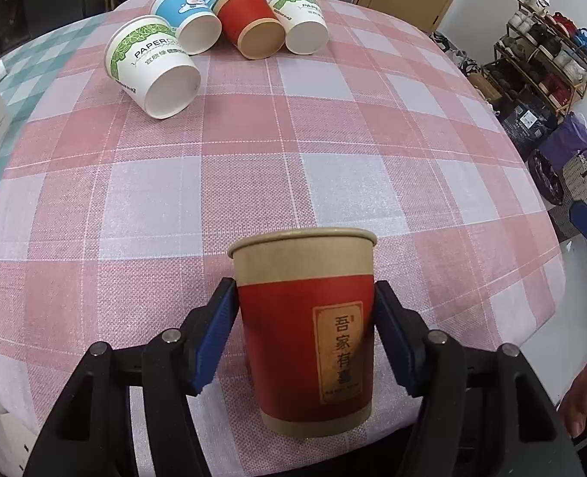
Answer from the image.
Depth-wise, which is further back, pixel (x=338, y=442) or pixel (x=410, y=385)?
pixel (x=338, y=442)
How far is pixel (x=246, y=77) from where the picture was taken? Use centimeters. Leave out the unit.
23.2
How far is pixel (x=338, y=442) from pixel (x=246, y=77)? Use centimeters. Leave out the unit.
31.9
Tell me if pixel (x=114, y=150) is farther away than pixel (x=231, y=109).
no
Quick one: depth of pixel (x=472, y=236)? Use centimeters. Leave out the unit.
21.5
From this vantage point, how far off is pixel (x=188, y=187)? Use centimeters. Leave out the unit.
17.4
